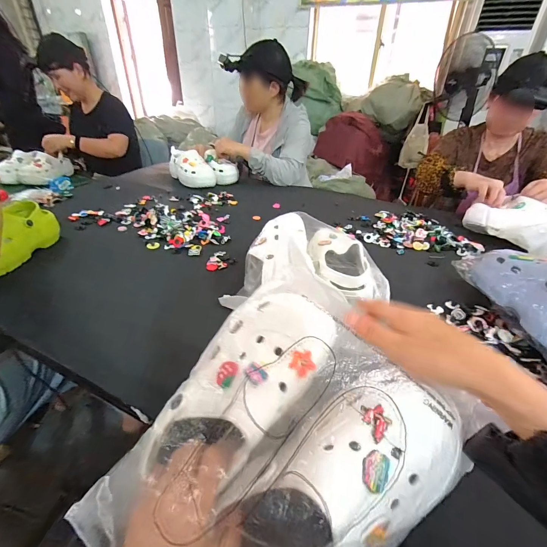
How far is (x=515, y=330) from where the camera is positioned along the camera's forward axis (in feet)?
1.588

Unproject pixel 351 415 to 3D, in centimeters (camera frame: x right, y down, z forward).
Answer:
(6.7, 12.1, 25.2)

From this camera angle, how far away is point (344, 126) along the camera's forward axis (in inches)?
91.37

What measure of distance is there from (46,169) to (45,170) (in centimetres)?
1.1

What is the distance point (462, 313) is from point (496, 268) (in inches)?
4.06

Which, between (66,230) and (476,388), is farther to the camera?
(66,230)

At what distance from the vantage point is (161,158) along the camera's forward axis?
1.966m

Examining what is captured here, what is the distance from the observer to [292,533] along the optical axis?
0.251 meters

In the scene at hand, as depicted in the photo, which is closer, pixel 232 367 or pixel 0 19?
pixel 232 367

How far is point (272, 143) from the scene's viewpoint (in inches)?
49.65

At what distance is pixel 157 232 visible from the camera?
79.7cm

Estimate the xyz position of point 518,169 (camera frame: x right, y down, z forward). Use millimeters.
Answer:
(870, -371, 1049)

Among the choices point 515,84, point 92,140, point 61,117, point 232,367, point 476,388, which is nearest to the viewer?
point 476,388

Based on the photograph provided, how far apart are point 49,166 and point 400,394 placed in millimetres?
1736

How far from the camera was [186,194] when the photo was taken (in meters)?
1.065

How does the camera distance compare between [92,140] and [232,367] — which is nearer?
[232,367]

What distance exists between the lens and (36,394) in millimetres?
678

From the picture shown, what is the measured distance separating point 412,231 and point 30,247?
3.126ft

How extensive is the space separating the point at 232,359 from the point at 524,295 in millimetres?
476

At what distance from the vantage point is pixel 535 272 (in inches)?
18.89

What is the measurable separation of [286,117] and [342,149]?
1.283 metres

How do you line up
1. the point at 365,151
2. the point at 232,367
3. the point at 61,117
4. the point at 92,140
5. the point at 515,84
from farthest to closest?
the point at 365,151, the point at 61,117, the point at 92,140, the point at 515,84, the point at 232,367

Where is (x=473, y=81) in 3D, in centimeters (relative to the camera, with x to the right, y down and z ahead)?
(129.1, -123.5, 190.1)
